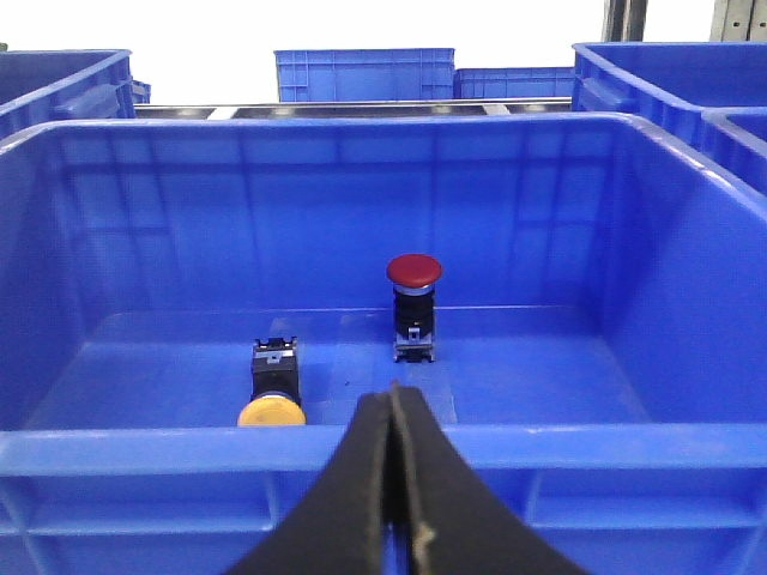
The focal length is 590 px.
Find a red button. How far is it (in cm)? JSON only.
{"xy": [411, 270], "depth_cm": 38.6}
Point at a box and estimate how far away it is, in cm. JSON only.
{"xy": [595, 380], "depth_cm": 39.4}
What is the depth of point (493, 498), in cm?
7.6
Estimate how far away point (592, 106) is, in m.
0.575
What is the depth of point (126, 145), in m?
0.409
